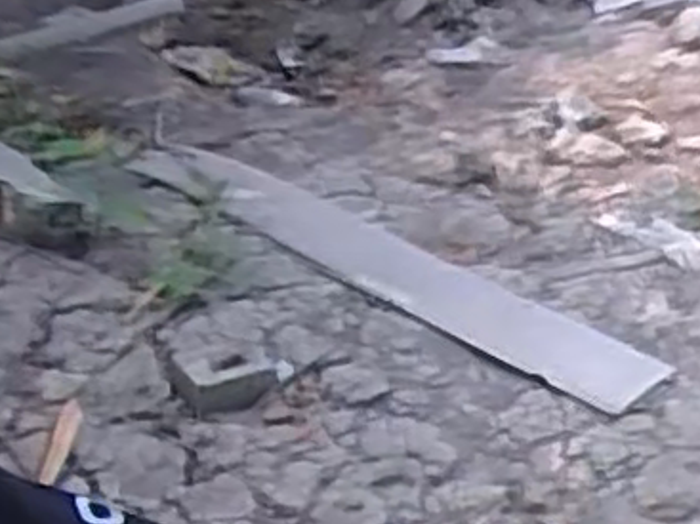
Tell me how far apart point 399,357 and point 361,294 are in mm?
117

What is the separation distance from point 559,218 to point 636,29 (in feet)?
1.711

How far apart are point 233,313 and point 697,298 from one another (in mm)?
569

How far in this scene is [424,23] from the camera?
2.265 meters

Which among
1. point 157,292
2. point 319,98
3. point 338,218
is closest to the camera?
point 157,292

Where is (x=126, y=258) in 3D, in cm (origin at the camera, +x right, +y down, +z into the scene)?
(-26.9, -0.5, 156.5)

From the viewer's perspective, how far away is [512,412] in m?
1.405

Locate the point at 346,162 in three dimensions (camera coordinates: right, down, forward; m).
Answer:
(-0.005, -0.141, 1.837)

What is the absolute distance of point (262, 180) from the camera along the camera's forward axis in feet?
5.747

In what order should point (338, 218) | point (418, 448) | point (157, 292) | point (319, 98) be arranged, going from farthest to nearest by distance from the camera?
point (319, 98)
point (338, 218)
point (157, 292)
point (418, 448)

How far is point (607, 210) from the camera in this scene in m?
1.712

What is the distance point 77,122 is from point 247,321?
57.4cm

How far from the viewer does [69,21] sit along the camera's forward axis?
88.19 inches

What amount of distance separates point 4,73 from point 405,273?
0.808 metres

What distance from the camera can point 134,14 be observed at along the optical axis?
223.5 cm

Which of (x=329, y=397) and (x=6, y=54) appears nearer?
(x=329, y=397)

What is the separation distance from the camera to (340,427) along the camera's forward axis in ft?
4.519

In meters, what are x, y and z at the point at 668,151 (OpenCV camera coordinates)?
(0.448, -0.155, 1.810)

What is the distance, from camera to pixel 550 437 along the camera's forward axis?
54.06 inches

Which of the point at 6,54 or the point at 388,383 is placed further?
the point at 6,54

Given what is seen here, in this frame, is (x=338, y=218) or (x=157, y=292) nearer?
(x=157, y=292)

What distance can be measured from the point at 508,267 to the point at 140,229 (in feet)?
1.523

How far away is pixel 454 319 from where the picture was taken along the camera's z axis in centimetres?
153.1
